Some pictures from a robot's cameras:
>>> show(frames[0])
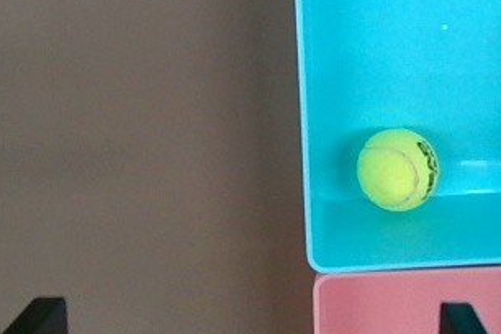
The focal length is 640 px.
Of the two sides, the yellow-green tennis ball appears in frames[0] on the right.
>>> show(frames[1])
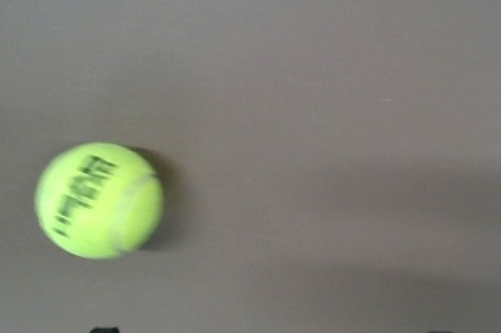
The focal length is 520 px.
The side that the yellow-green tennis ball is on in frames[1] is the left.
